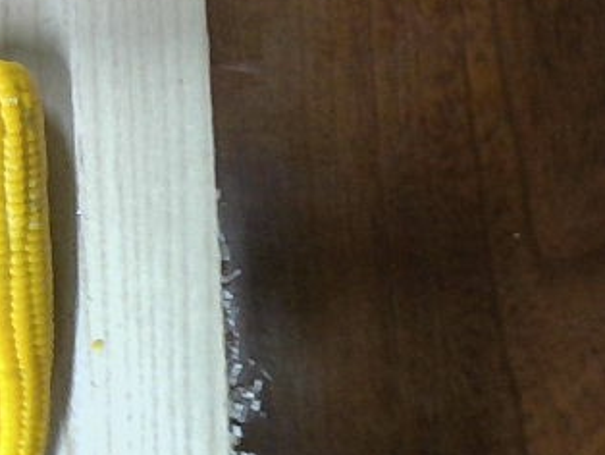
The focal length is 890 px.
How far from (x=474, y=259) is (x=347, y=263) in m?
0.037

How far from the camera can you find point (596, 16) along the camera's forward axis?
25.6cm

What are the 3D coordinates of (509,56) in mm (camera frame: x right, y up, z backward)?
(59, 49, -257)

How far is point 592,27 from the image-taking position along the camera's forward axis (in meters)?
0.256

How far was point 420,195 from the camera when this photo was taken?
0.852 ft

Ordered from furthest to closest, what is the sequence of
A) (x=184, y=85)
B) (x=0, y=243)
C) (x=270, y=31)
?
(x=184, y=85) > (x=0, y=243) > (x=270, y=31)

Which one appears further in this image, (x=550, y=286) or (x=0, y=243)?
(x=0, y=243)

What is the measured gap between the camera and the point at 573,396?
0.264 metres

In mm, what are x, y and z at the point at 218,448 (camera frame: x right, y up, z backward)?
(-34, -91, -365)

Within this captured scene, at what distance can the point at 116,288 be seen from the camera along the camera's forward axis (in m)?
0.363

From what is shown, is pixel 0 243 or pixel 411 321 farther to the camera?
pixel 0 243

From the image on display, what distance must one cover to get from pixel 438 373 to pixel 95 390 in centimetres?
16.3

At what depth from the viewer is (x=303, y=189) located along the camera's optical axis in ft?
0.853

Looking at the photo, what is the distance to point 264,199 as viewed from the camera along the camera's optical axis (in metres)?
0.260

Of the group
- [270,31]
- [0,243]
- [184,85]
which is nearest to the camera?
[270,31]

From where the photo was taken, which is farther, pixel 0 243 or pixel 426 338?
pixel 0 243

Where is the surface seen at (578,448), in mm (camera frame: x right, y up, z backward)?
(83, -66, -265)

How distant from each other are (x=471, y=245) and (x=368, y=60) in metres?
0.061

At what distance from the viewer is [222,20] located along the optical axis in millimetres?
258

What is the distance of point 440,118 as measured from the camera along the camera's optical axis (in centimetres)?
25.8

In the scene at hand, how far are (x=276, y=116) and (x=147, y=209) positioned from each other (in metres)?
0.118

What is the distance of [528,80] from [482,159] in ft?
0.085

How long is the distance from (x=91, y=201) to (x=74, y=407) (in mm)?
85
